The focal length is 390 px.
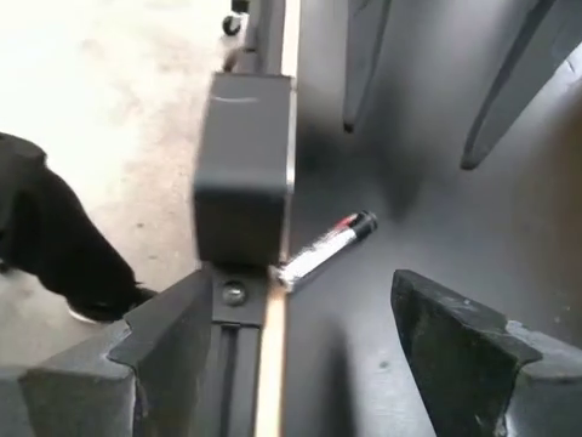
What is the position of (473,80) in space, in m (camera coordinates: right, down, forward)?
(0.101, -0.077, 0.225)

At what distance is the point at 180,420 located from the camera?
3.19 inches

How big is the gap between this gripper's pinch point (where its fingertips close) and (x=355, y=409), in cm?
5.2

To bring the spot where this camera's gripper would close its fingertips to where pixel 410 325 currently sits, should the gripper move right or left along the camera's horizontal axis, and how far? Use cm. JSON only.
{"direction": "right", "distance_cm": 2.6}

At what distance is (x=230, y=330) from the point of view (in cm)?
11.0

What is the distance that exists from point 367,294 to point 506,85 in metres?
0.08

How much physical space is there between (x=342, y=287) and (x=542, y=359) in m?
0.09

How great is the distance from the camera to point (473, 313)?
0.260 feet

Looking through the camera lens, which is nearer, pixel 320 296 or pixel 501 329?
pixel 501 329

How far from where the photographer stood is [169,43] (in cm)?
127.7

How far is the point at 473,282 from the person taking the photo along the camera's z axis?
0.16 m

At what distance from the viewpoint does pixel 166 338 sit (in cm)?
6.9

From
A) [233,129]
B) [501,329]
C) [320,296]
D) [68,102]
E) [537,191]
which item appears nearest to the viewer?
[501,329]

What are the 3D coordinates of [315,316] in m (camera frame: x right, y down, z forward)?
(0.009, 0.036, 0.144)

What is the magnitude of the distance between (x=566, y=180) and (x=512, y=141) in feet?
0.10

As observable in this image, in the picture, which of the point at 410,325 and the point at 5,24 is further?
the point at 5,24

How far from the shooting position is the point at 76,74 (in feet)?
3.81

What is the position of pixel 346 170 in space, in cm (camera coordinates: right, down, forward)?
(2.5, -2.2, 17.9)

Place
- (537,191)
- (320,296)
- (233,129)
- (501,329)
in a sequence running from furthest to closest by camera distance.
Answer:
(537,191) > (320,296) > (233,129) > (501,329)

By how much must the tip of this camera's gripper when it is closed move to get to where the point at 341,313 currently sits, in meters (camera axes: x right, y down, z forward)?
(0.015, 0.016, 0.036)

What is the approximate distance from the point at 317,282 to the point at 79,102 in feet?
3.96

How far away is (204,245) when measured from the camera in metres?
0.11

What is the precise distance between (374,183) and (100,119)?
43.96 inches

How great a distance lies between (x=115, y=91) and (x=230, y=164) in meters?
1.23

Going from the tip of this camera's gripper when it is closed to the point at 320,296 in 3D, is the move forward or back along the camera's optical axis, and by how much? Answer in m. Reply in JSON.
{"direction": "forward", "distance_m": 0.038}

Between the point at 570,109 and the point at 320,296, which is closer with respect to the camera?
the point at 320,296

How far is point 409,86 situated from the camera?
0.707 feet
